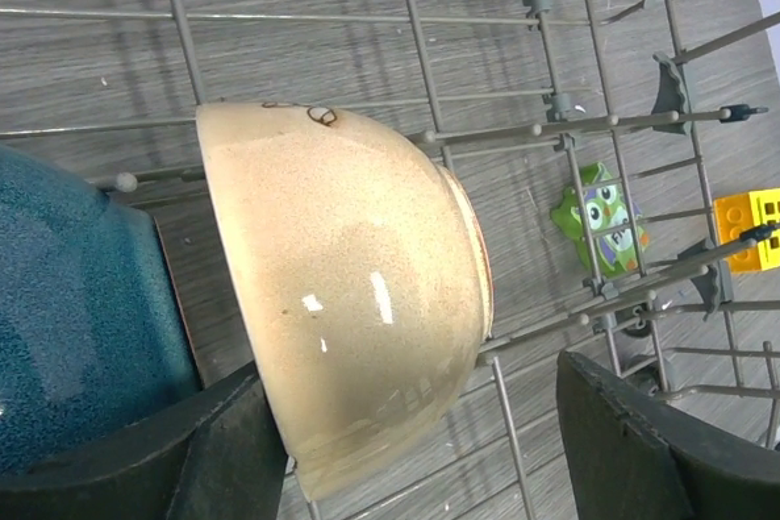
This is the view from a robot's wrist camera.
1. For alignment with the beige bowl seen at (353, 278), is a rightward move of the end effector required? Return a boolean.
False
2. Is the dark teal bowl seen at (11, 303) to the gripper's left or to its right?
left
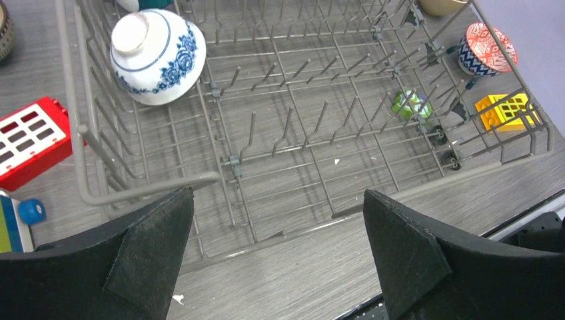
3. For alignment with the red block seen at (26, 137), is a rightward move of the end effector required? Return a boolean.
False
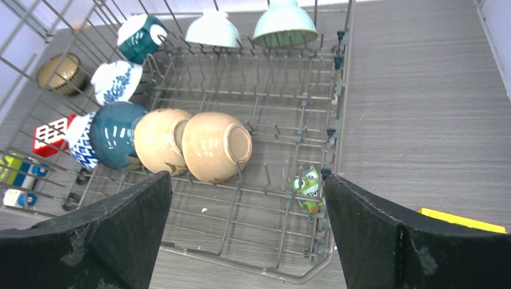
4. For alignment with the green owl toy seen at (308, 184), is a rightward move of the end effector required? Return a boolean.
True
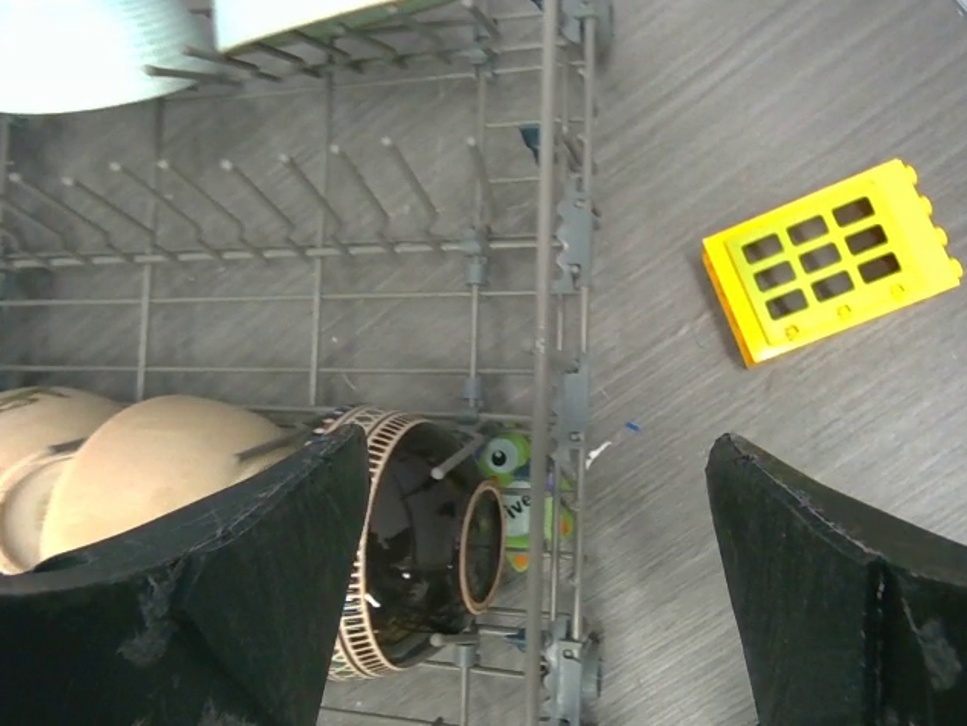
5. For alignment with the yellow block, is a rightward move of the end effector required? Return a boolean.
True
